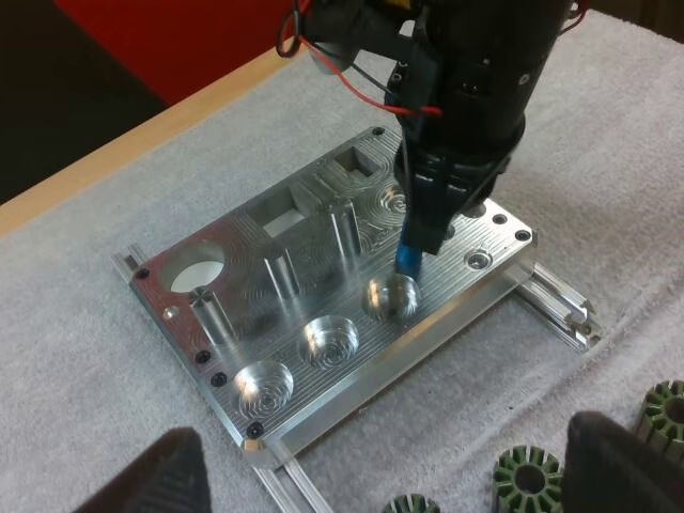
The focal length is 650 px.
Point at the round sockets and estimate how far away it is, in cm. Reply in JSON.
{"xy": [329, 340], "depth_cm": 41.4}
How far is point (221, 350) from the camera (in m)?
0.418
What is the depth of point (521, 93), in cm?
29.7
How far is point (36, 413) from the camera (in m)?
0.474
